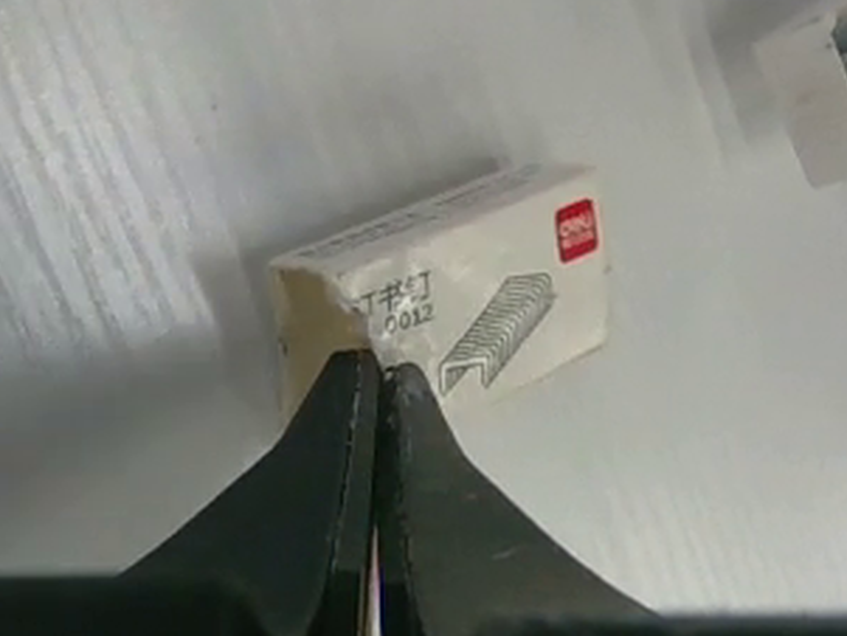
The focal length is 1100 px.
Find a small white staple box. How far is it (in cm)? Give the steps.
Position in the image: (474, 282)
Edges: (281, 356), (604, 249)
Apparent size = sqrt((604 - 281)**2 + (356 - 249)**2) = 340 px
Actual size ~ 5.2 cm
Depth = focal length * actual size / apparent size = 1100 * 5.2 / 340 = 16.8 cm
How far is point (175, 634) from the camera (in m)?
0.033
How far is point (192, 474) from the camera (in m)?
0.149
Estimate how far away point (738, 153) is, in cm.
22.0
